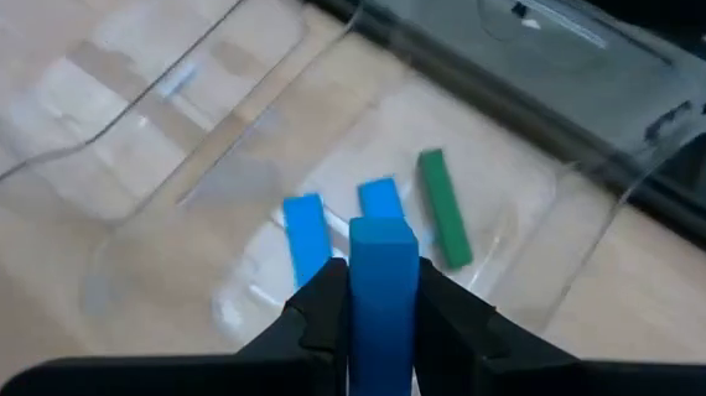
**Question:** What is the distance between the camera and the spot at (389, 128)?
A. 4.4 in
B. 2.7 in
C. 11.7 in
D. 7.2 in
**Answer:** C

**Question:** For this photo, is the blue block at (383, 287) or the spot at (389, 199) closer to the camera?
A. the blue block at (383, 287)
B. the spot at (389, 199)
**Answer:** A

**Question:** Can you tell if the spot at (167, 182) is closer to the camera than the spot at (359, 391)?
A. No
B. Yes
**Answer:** A

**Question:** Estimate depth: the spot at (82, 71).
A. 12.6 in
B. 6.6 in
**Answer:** A

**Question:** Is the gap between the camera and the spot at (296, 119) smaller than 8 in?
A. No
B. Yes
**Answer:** A

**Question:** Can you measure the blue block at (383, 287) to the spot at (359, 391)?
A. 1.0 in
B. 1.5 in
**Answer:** A

